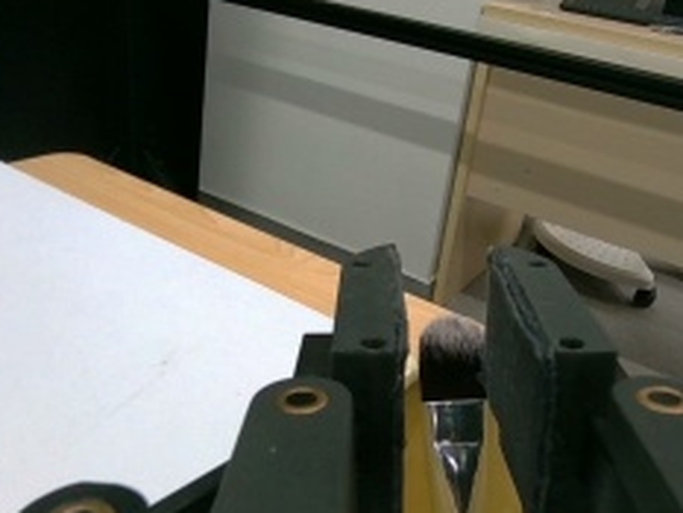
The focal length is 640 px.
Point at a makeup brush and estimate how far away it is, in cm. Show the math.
Position in the image: (452, 338)
Edge pixels: (429, 464), (482, 462)
Apparent size = √((482 - 429)² + (464 - 462)²) = 53 px
Real size ≈ 1.4 cm
Depth = focal length × real size / apparent size = 640 × 1.4 / 53 = 16.9 cm
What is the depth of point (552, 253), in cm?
188.1
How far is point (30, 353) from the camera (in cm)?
32.5
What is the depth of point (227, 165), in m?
1.845
